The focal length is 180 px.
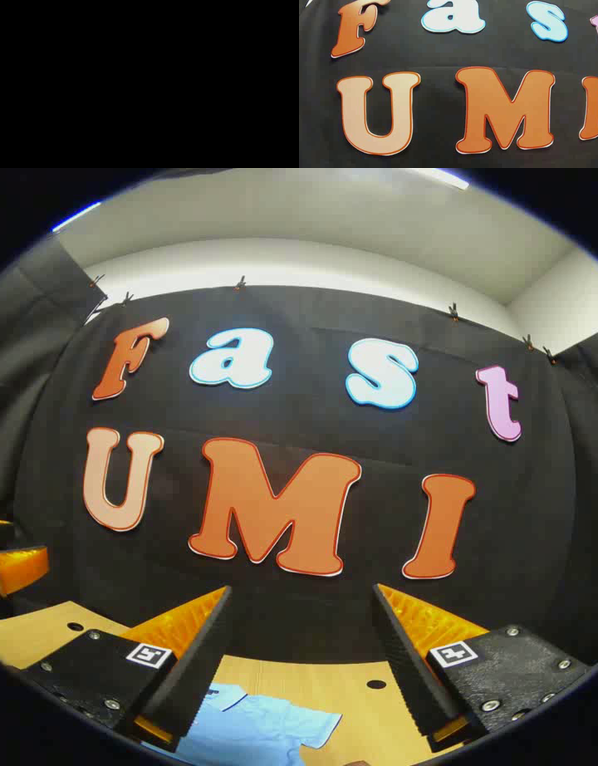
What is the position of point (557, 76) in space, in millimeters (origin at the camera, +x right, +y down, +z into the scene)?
(420, -50, 598)

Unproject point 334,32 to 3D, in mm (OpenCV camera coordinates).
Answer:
(-487, -282, 628)

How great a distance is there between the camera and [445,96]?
0.570 m

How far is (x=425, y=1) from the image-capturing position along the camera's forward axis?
664mm

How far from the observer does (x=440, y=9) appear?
65.2 cm

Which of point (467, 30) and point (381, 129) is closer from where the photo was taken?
point (381, 129)

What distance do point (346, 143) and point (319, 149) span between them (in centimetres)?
13.2

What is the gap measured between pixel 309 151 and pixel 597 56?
4.429 feet

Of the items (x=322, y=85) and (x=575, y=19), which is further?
(x=575, y=19)

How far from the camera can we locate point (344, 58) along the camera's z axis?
59.7 centimetres

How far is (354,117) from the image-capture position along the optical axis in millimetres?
545

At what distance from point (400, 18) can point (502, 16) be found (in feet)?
1.305

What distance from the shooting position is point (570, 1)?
28.05 inches

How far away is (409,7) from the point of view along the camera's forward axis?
2.147 feet

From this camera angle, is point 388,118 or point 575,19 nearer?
point 388,118

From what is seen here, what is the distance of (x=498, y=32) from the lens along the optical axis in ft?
2.081

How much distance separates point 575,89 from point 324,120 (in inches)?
38.97

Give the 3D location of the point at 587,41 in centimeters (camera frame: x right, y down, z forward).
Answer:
(66.2, -27.8, 65.2)

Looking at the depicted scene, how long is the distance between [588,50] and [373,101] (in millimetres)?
947

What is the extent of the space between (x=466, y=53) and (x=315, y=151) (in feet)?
2.301

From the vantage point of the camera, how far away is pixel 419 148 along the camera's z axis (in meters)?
0.532
